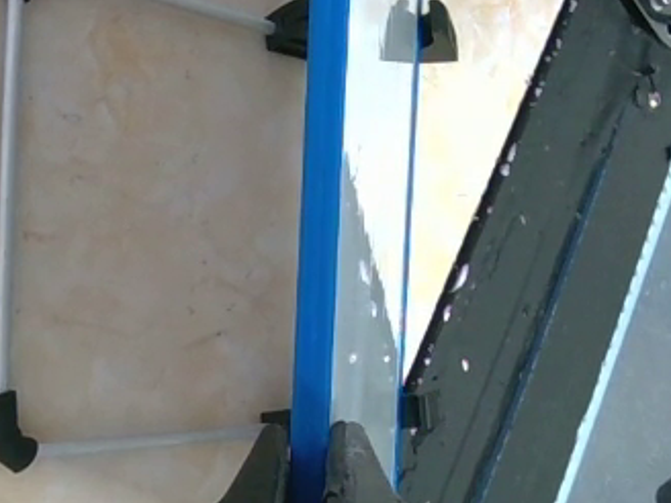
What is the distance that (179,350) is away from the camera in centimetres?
30.3

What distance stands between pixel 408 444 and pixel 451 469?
3.0cm

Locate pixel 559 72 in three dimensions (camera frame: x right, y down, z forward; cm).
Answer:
(11.0, -8.7, 44.8)

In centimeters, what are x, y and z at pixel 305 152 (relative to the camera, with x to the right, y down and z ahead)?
(-0.4, -1.4, 13.1)

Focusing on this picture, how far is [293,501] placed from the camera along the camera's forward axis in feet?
0.343

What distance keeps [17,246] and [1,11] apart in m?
0.070

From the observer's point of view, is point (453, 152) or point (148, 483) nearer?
point (148, 483)

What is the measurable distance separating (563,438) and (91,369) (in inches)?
10.17

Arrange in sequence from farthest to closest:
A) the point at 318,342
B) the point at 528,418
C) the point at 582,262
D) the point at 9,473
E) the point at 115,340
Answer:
the point at 582,262 → the point at 528,418 → the point at 115,340 → the point at 9,473 → the point at 318,342

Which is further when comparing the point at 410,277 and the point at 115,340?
the point at 410,277

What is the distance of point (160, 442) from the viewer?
0.295 m

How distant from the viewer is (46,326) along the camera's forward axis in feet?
0.893

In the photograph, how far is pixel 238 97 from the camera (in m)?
0.323

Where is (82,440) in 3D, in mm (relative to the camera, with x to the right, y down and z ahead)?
(-82, 61, 278)

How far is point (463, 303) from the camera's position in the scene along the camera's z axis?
400 mm

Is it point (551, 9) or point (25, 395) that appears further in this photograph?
point (551, 9)

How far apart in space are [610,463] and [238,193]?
0.272m

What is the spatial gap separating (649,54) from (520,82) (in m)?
0.109

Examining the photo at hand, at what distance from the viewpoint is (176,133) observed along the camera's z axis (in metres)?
0.305

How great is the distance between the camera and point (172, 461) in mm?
300

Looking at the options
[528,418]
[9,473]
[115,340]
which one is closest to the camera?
[9,473]

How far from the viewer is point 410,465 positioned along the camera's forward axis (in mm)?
376

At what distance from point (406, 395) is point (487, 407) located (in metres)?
0.055
